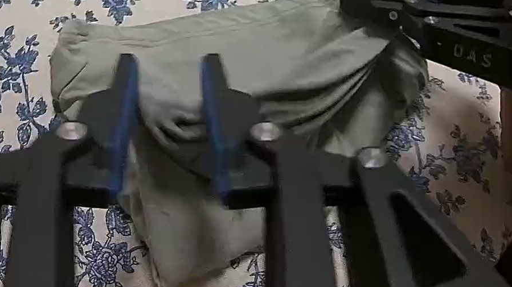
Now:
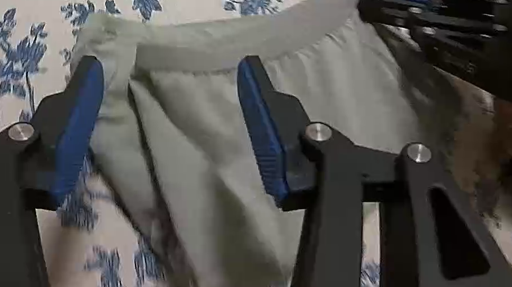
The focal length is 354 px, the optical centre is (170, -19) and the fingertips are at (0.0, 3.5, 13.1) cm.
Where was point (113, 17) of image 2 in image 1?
[88, 23]
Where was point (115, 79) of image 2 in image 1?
[87, 69]
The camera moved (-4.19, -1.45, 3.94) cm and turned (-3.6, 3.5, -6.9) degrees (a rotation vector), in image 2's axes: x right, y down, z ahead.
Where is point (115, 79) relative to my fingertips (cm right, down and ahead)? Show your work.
Match in image 1: (87, 69)
Lens distortion: small
With the camera's turn undone = (87, 69) rotated by (3.6, -3.5, 6.9) degrees = (56, 35)
Shift in x = 56 - 115 = -59 px
Pixels from centre = 56 - 170 = -114 px
Depth = (focal length · move right - pixels from centre · move ahead) / shift = (354 · (-4.19) - (-114) · 3.94) / (-59) = (-1483.26 - (-449.16)) / (-59) = -1034.1 / (-59) = 17.5 cm
Right of the camera ≈ -2.8 cm
Down from the camera ≈ 5.0 cm
From the fingertips = (right, down, depth) - fingertips = (-2.8, 5.0, 17.5) - (0.0, 3.5, 13.1) = (-2.8, 1.5, 4.4) cm
Is that point where the fingertips would close? no
